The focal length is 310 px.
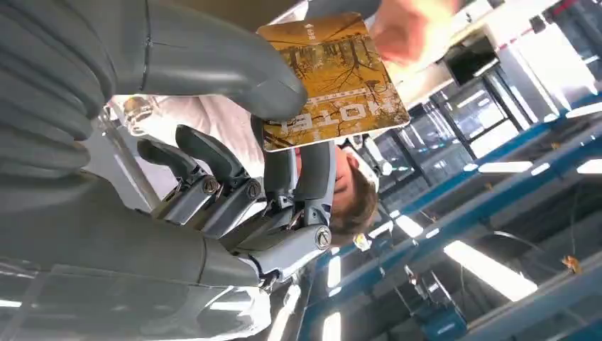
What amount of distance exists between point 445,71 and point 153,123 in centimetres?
277.8

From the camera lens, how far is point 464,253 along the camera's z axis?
3102 mm

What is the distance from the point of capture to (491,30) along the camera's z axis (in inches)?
97.53

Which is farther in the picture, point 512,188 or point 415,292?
point 512,188

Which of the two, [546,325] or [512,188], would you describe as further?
[512,188]

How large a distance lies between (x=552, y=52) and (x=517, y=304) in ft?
12.595

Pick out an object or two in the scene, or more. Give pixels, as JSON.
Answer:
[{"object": "card", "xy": [332, 79]}]

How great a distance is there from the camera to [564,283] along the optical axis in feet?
6.396

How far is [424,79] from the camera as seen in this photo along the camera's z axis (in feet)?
8.934

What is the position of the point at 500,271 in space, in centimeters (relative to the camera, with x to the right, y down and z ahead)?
(163.1, 81.1, 249.8)

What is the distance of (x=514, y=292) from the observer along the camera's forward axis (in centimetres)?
217.9

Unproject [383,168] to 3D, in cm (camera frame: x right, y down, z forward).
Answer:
(59.1, -3.6, 221.0)

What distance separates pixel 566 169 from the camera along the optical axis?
347.2 cm

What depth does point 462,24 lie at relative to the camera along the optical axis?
92.72 inches

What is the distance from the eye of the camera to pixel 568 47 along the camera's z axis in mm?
4048

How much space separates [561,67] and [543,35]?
19.97 inches

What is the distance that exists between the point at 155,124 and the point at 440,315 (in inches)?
81.03
